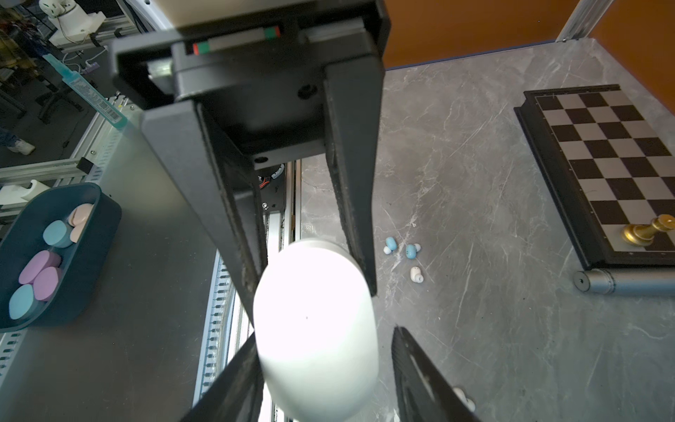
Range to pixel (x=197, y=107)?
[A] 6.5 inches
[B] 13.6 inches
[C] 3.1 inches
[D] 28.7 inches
C
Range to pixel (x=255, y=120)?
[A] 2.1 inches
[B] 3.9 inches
B
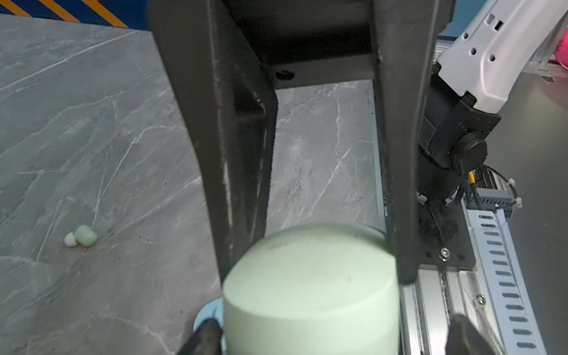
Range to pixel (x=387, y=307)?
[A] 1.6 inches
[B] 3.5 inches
B
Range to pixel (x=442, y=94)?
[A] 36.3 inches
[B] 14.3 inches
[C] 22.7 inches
B
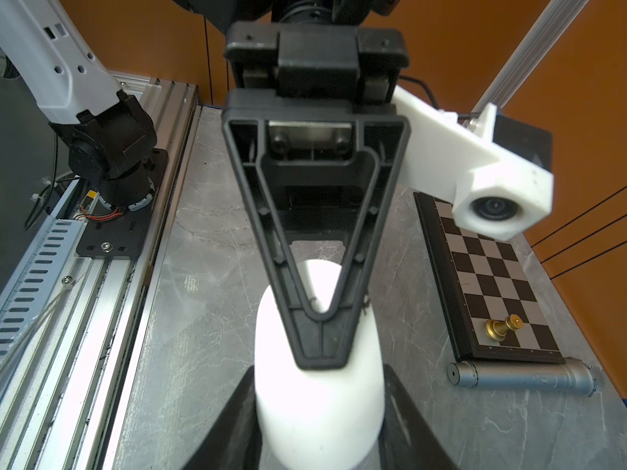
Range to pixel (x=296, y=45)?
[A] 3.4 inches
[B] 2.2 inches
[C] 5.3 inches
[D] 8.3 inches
A
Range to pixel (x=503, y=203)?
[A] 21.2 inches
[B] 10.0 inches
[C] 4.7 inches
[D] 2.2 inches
C
